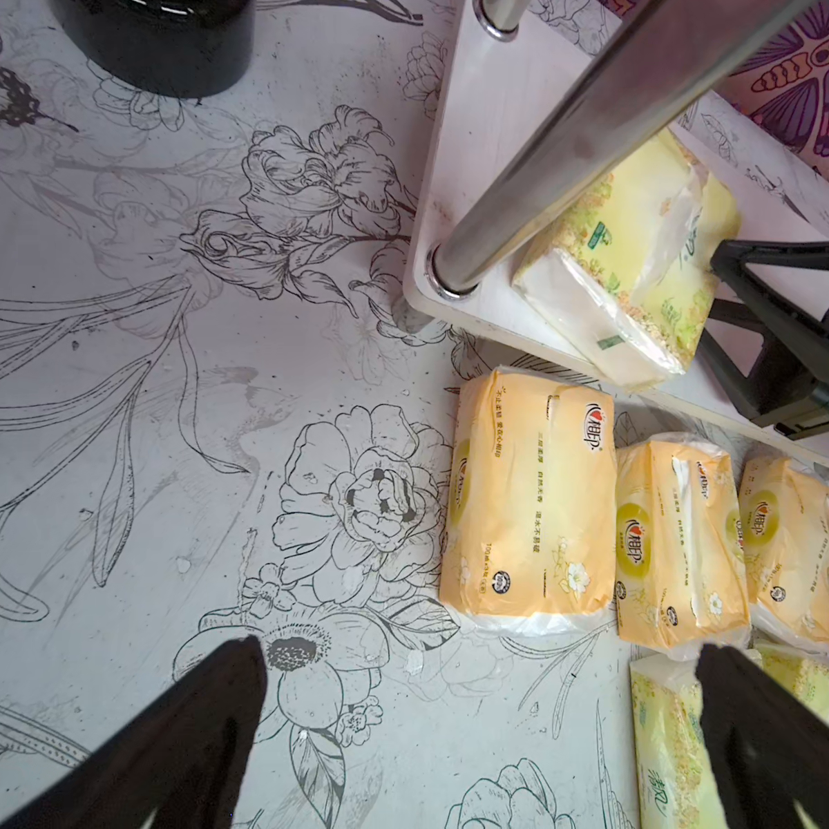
Centering the tool tip on the pale yellow-green tissue pack at (617, 280) calls for a sideways translation of six centimetres to the right.
Depth-wise, along the approach, the pale yellow-green tissue pack at (617, 280) lies in front of the fingers by sixteen centimetres.
To line up on the pale yellow-green tissue pack at (617, 280), the camera view shows the gripper should go up.
